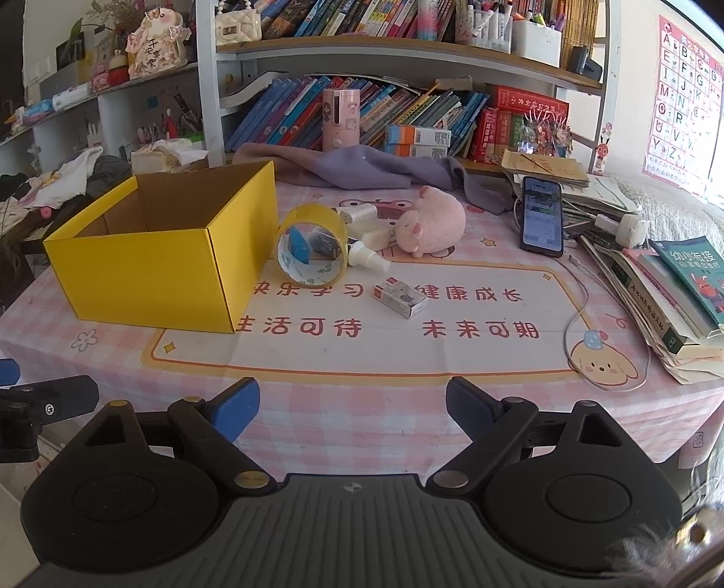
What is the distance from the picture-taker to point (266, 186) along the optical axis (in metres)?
0.408

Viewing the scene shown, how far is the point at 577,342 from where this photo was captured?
1.059 feet

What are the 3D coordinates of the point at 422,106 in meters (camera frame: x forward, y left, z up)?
(0.696, -0.173, 0.462)

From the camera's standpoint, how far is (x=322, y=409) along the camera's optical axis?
0.266 m

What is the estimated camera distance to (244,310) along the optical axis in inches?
14.24

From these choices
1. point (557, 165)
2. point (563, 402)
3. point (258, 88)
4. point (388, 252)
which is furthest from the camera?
point (258, 88)

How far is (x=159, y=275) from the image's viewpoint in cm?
28.6

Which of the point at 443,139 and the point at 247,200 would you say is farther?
the point at 443,139

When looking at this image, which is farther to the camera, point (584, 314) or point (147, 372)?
point (584, 314)

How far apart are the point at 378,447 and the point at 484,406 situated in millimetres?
213

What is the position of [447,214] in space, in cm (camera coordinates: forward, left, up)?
(42.6, -13.0, 11.6)

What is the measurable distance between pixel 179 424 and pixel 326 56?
1.003 m

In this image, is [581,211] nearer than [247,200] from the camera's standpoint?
No

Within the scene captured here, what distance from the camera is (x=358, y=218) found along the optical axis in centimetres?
46.7

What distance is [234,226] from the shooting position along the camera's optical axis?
317 millimetres

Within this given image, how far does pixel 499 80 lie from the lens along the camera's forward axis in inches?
29.87

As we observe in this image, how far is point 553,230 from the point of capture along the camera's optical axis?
0.476 meters

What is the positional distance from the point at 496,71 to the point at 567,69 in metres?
0.261

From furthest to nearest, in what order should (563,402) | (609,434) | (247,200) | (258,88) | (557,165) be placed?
1. (258,88)
2. (557,165)
3. (247,200)
4. (563,402)
5. (609,434)

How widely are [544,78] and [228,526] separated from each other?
1.007 m

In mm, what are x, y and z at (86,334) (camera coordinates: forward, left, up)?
(320, 322, -40)

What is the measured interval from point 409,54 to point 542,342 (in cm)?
71.6

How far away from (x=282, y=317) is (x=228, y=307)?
0.201 feet
